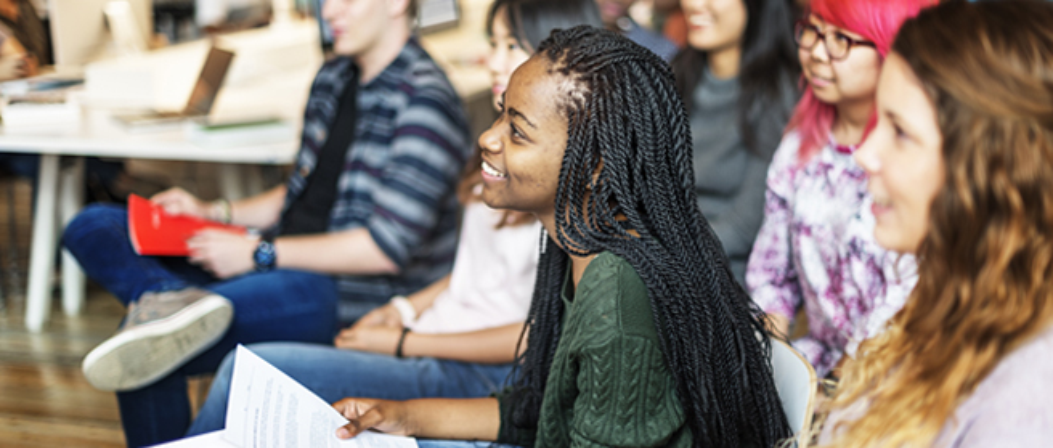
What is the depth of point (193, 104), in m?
2.584
